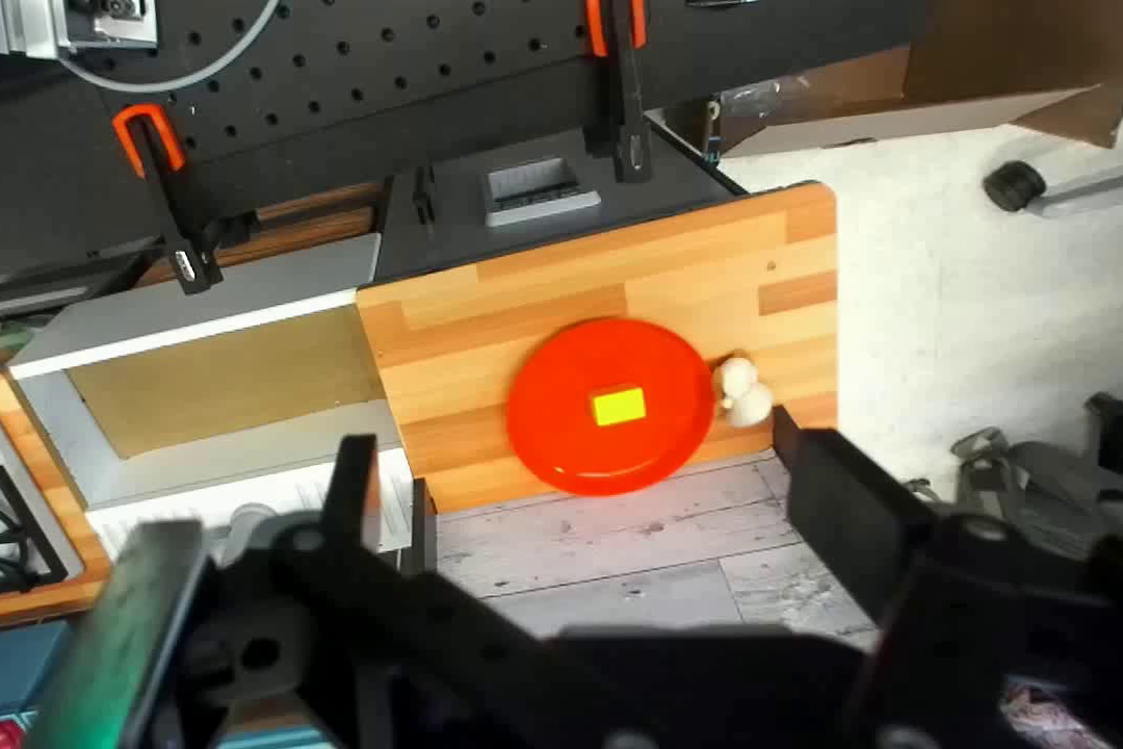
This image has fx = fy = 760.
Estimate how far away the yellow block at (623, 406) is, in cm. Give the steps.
Real span ≈ 4.6 cm
Endpoints: (594, 412), (644, 402)
Span in the image = √((644 − 594)² + (412 − 402)²) = 51 px
Depth = focal length × real span / span in the image = 760 × 4.6 / 51 = 68.5 cm
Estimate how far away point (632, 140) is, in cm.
48.0
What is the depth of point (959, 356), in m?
1.305
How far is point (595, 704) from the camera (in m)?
0.073
